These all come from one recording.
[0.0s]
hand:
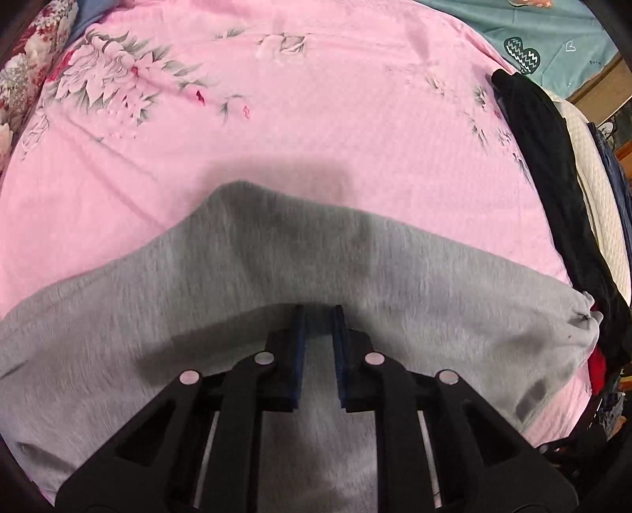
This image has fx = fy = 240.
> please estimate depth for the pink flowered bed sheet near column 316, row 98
0.161 m
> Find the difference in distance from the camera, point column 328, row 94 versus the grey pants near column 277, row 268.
0.050 m
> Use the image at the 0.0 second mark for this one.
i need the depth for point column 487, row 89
0.245 m
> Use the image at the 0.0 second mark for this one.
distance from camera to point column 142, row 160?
0.122 m
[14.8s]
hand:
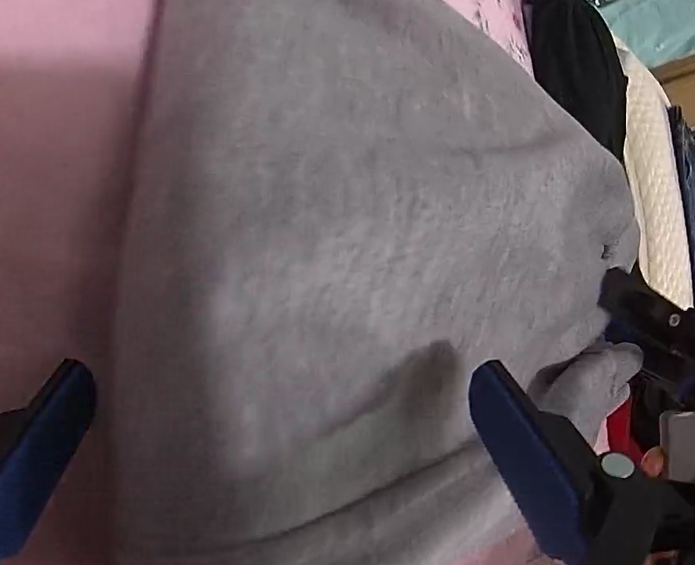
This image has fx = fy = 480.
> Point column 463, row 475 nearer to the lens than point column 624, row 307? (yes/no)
yes
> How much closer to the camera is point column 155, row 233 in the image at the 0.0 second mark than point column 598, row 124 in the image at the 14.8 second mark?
0.372 m
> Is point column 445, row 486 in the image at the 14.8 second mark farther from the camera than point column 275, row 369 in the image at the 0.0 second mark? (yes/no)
yes
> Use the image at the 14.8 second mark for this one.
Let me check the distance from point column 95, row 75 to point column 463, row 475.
0.161 m
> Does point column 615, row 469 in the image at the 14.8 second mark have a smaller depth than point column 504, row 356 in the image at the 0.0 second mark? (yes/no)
yes
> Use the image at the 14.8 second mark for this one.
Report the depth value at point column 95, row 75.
0.111 m
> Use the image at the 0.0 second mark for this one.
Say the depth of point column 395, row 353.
0.122 m
